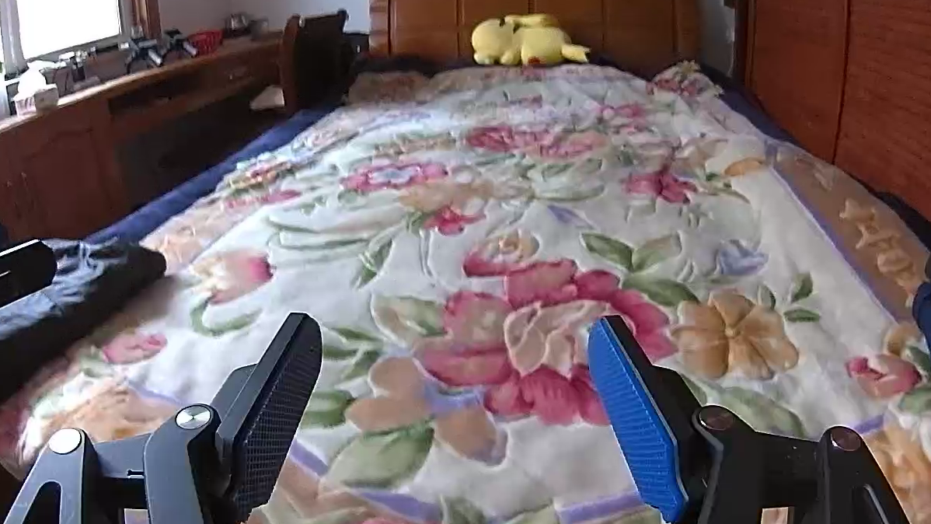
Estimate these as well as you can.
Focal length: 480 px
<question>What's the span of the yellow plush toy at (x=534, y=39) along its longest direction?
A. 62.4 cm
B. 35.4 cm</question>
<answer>B. 35.4 cm</answer>
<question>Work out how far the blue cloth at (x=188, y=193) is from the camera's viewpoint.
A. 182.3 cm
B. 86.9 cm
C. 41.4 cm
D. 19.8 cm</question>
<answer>B. 86.9 cm</answer>
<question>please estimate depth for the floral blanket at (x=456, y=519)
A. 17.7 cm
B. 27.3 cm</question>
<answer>B. 27.3 cm</answer>
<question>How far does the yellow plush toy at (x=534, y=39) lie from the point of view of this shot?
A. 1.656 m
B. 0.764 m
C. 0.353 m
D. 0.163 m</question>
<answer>A. 1.656 m</answer>
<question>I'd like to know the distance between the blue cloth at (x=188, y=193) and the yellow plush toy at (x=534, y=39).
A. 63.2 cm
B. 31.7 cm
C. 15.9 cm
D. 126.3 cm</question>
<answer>D. 126.3 cm</answer>
